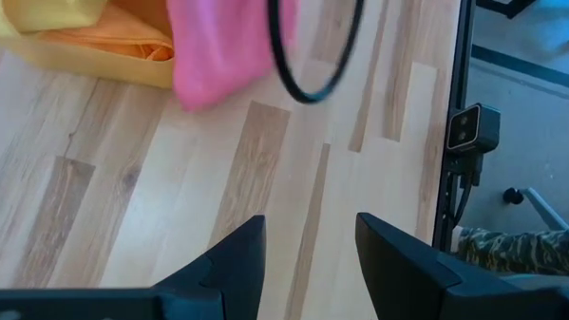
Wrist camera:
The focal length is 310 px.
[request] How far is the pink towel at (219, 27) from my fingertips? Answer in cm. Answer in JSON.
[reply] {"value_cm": 22.8}
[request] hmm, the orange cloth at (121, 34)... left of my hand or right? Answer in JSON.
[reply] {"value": "left"}
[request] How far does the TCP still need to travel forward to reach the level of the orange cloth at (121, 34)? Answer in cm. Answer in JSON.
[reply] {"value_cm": 20.2}
